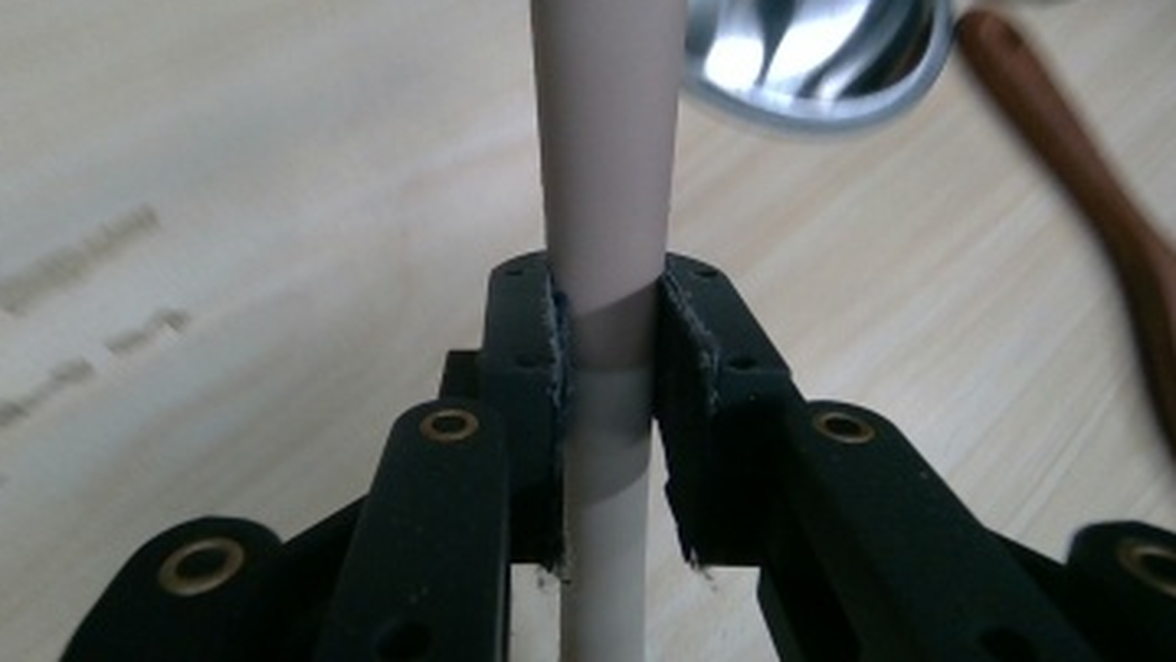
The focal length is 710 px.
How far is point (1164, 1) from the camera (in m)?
0.298
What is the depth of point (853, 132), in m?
0.236
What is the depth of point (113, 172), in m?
0.177
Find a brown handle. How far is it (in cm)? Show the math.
Position in the image: (1007, 63)
Edges: (971, 15), (1144, 262)
Apparent size = sqrt((1144 - 971)^2 + (262 - 15)^2) = 302 px
Actual size ≈ 10.1 cm
Depth = focal length * actual size / apparent size = 710 * 10.1 / 302 = 23.7 cm
